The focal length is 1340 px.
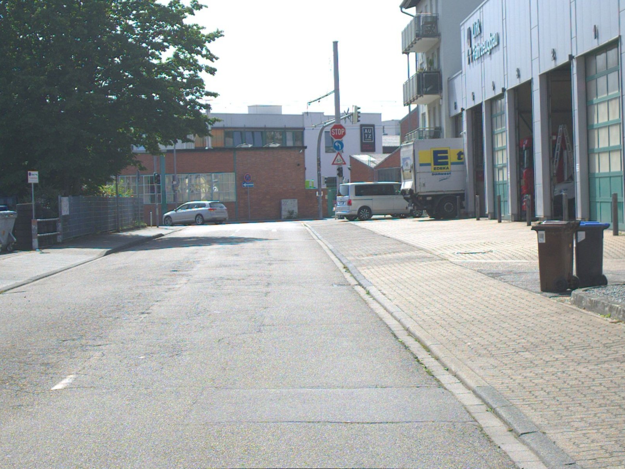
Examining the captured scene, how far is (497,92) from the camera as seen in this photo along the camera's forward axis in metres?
53.5

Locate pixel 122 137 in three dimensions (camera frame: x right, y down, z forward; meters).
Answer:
(-7.42, -3.78, 52.32)

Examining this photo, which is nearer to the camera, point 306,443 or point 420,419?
point 306,443

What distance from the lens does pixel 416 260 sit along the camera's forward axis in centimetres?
2732

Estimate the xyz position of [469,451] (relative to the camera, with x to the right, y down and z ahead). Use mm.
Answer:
(934, 1283, 7976)

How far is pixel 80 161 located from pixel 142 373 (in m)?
38.2

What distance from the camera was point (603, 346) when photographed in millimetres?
12254

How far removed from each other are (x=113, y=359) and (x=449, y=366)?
3.18 metres

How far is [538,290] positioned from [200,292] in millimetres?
5671

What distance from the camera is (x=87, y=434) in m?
8.69

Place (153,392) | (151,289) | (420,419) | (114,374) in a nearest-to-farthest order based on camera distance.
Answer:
(420,419), (153,392), (114,374), (151,289)

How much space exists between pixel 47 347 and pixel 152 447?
19.1ft

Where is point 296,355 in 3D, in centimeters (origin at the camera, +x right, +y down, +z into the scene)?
(-16, 116, 1295)

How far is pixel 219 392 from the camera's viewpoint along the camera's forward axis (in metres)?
10.5

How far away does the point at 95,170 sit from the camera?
49065mm

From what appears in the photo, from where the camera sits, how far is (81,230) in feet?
152

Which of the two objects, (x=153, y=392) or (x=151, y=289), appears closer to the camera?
(x=153, y=392)

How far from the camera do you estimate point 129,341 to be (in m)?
14.3

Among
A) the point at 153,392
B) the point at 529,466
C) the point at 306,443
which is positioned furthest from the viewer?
the point at 153,392

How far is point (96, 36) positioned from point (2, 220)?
11969 millimetres

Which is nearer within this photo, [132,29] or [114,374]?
[114,374]

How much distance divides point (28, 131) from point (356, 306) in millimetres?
35903

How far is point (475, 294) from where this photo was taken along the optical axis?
1829 centimetres
